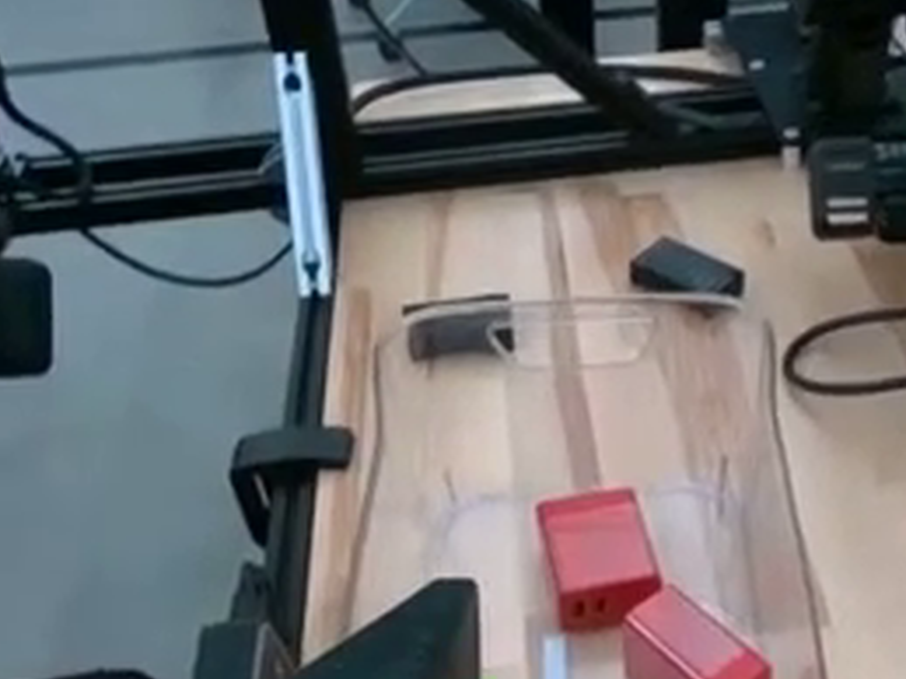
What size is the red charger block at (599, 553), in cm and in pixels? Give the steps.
Actual size ≈ 6.0 cm
Endpoints: (587, 495), (614, 625)
Size in the image = √((614 - 587)² + (625 - 495)²) = 133 px
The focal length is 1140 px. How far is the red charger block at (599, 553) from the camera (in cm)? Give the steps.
Distance from the camera = focal length × actual size / size in the image = 1140 × 6.0 / 133 = 51.4 cm
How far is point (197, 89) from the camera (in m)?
2.854
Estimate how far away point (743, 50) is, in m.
0.881
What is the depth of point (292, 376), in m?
0.649
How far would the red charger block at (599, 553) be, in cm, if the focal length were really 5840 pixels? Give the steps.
Distance from the camera = focal length × actual size / size in the image = 5840 × 6.0 / 133 = 263.5 cm
